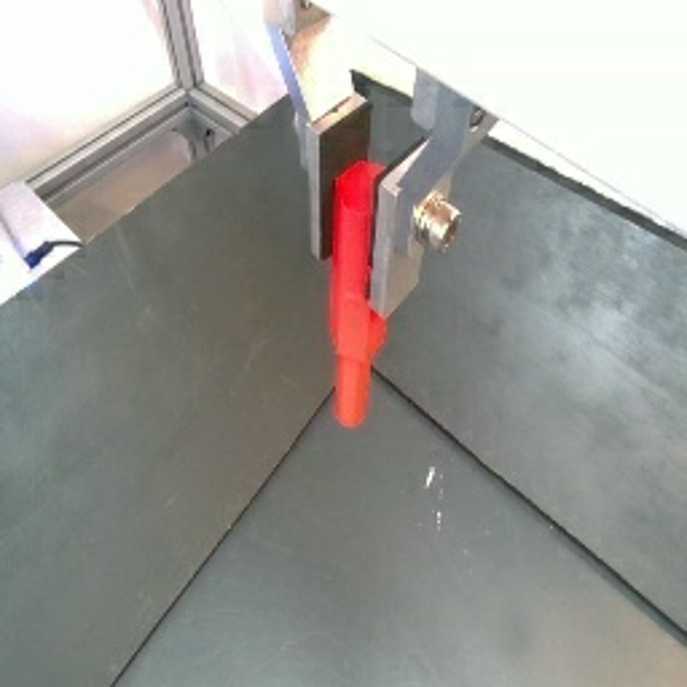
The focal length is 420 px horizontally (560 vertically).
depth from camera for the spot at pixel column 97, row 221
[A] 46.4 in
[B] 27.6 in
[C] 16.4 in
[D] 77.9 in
B

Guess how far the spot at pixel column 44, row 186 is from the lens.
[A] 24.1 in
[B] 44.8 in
A

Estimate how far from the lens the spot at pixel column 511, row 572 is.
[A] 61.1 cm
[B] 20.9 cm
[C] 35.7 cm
C

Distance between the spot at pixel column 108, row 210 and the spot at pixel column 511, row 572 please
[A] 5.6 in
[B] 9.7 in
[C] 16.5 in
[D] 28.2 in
D

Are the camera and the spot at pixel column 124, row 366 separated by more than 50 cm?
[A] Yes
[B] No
B

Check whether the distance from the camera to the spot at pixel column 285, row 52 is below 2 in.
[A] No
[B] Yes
A

